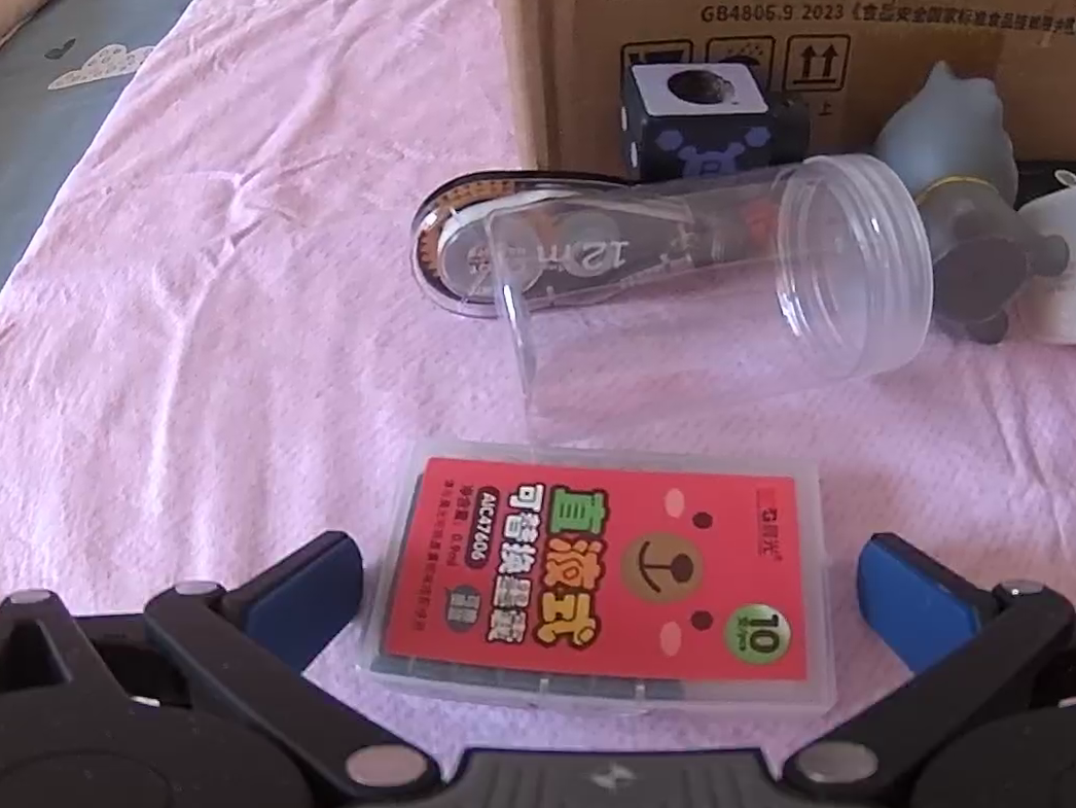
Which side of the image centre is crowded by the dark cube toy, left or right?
right
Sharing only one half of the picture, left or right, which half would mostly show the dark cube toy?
right
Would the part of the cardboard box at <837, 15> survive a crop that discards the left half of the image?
yes
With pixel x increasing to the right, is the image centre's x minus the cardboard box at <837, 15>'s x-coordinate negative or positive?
negative
